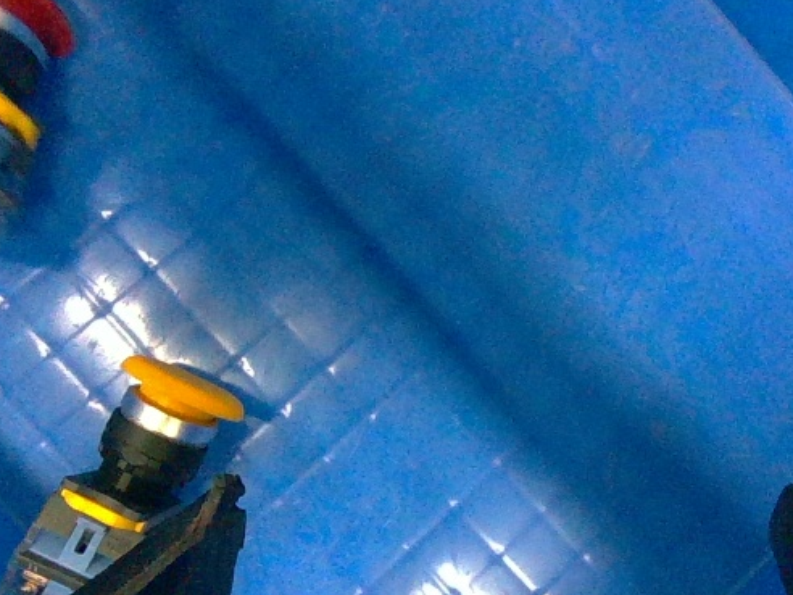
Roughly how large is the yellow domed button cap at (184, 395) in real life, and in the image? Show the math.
Real size ≈ 3.6 cm
Endpoints: (122, 364), (236, 421)
Size in pixels = √((236 − 122)² + (421 − 364)²) = 127 px
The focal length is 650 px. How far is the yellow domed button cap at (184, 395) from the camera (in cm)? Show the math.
Distance from the camera = focal length × real size / size in pixels = 650 × 3.6 / 127 = 18.4 cm
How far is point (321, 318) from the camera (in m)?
0.221
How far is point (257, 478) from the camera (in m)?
0.217
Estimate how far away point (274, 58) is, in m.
0.220
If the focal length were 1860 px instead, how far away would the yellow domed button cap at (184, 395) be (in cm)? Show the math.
Distance from the camera = focal length × real size / size in pixels = 1860 × 3.6 / 127 = 52.7 cm
